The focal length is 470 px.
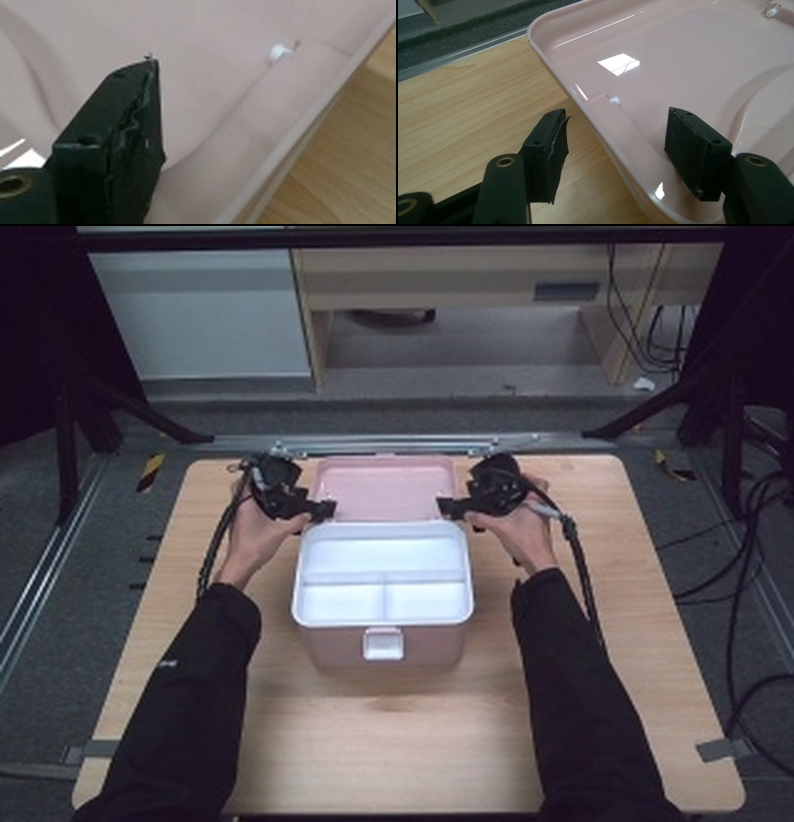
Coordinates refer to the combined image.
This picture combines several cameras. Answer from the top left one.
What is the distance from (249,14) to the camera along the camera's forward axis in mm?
168

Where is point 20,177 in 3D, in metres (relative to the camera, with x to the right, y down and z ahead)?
(-0.025, 0.009, 0.071)

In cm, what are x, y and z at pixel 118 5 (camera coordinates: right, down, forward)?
(-2.9, -4.0, 17.6)

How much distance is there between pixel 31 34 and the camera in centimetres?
16.8

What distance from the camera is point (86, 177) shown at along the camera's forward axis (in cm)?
7.1

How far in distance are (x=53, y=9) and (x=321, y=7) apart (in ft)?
0.317

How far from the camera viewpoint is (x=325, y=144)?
8.40 inches

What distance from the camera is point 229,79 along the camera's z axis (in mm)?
158

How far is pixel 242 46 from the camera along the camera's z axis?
0.535 feet

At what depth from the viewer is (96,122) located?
0.250ft

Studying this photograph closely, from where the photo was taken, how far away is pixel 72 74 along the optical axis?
156 mm

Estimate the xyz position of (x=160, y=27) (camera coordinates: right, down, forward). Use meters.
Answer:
(-0.013, -0.031, 0.171)

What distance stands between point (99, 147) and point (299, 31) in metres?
0.109

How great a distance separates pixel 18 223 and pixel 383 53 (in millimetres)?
209

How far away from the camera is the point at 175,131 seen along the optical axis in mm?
146
